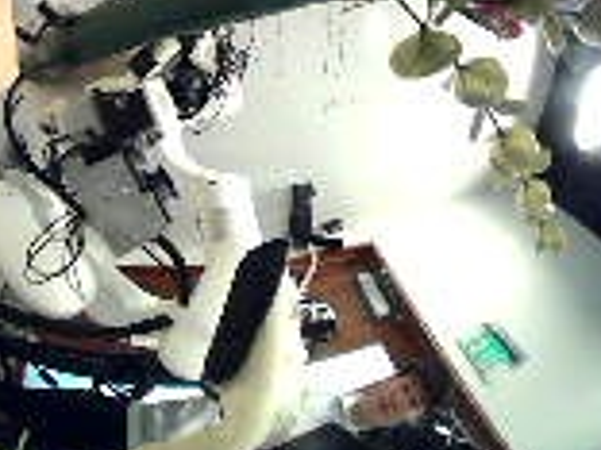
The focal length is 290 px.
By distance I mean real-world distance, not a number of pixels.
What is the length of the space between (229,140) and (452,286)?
4.940 ft

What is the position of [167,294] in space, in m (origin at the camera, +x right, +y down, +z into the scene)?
(-0.695, 0.442, 1.670)

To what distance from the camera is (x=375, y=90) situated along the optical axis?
51.94 inches

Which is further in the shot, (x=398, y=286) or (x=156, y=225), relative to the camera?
(x=398, y=286)

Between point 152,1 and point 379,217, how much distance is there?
6.737 feet

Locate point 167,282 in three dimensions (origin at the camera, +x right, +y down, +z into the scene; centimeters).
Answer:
(-70.7, 37.9, 168.6)

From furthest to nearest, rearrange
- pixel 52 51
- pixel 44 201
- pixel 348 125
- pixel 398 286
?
pixel 398 286 > pixel 348 125 > pixel 44 201 > pixel 52 51

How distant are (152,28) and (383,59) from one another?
4.477 ft

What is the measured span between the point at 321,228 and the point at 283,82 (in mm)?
988

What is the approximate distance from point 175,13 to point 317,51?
3.885 ft

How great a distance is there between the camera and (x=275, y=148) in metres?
1.404

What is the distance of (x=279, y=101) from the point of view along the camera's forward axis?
1222mm

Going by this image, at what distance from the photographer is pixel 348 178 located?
5.576ft

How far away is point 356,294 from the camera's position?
6.076 ft

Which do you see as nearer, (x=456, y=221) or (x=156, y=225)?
(x=156, y=225)

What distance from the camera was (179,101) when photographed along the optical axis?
20.9 centimetres

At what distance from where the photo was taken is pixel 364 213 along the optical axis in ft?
6.477

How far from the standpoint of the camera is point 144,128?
146mm

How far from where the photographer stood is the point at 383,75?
49.82 inches

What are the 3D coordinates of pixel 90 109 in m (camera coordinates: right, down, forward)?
(-0.130, -0.056, 0.147)

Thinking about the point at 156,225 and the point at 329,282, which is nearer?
the point at 156,225

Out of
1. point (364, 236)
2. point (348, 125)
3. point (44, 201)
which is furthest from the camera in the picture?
point (364, 236)

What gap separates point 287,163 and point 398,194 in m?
0.846
